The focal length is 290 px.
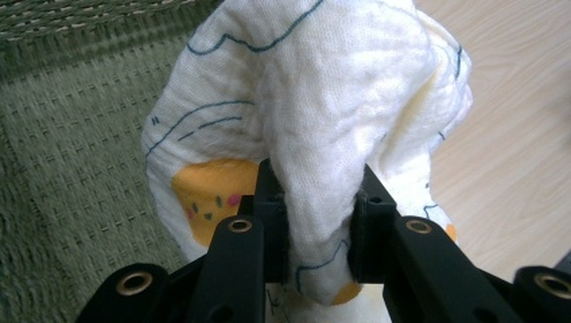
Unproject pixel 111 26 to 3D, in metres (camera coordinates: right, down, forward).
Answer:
(-0.174, -0.136, 0.291)

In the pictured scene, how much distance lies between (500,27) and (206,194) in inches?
20.69

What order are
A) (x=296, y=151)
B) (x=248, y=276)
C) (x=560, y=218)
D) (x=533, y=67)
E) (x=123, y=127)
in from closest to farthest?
(x=248, y=276)
(x=296, y=151)
(x=123, y=127)
(x=560, y=218)
(x=533, y=67)

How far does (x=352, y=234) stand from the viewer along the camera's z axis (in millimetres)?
82

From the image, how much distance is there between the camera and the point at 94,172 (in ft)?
0.85

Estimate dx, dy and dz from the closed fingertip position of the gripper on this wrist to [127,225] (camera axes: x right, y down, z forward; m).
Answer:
(-0.148, 0.050, 0.142)

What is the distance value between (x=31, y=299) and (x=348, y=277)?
264 mm

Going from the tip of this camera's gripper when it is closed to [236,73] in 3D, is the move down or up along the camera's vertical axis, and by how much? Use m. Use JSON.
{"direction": "up", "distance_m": 0.033}

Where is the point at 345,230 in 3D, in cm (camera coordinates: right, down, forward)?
(1.7, 2.0, 8.2)

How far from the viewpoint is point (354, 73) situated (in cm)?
7.3

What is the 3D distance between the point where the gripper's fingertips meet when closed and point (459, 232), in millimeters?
303

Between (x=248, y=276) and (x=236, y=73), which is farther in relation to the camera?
(x=236, y=73)

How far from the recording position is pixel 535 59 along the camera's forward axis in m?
0.43

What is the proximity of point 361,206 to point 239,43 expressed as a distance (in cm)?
5.6

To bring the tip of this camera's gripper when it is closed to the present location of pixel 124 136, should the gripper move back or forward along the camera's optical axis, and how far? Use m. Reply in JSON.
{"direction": "forward", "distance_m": 0.158}

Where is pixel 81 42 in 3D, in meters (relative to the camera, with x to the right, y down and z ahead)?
(-0.197, -0.115, 0.281)

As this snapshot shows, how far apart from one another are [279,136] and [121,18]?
0.30m

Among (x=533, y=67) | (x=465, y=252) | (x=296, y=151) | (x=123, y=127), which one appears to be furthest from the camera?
(x=533, y=67)

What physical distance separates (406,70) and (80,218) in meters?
0.28

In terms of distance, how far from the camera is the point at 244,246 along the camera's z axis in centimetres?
6.4

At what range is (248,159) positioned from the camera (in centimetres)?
10.9

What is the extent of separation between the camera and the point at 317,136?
7.4 cm

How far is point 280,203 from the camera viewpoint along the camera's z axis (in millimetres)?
78

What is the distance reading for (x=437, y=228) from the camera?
72mm

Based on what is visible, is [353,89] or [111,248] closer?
[353,89]

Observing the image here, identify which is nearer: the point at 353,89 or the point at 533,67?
the point at 353,89
